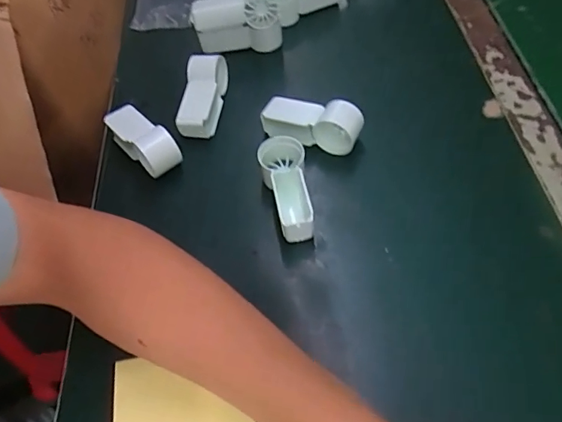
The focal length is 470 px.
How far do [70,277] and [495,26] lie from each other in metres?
0.516

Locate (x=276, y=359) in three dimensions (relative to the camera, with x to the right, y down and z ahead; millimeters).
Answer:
(-3, 89, 284)

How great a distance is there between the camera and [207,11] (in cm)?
50.2

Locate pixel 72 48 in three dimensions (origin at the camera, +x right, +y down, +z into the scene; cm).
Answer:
(-19.9, -15.5, 45.1)

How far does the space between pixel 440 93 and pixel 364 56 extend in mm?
119

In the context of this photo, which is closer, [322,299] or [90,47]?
[322,299]

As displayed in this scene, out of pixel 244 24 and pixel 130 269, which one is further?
pixel 244 24

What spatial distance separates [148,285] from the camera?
30.1 centimetres

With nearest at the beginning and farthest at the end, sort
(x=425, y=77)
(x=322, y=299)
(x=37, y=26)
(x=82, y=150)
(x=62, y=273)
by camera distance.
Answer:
(x=62, y=273) → (x=322, y=299) → (x=37, y=26) → (x=82, y=150) → (x=425, y=77)

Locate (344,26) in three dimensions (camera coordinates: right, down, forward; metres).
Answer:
(0.081, -0.234, 0.599)

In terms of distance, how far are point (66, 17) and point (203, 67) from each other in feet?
0.433

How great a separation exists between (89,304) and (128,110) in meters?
0.228

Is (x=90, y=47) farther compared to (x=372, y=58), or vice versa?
(x=372, y=58)

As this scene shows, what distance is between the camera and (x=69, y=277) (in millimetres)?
304

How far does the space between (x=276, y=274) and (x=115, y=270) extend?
0.132 meters

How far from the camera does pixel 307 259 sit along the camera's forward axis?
0.390 metres

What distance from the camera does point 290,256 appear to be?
393mm

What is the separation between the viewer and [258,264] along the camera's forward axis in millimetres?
393

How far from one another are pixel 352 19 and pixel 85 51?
324 millimetres

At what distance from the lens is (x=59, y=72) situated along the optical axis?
0.427 metres

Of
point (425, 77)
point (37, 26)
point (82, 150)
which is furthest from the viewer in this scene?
point (425, 77)

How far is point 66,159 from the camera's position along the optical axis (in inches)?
18.41

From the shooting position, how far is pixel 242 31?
51.3 cm
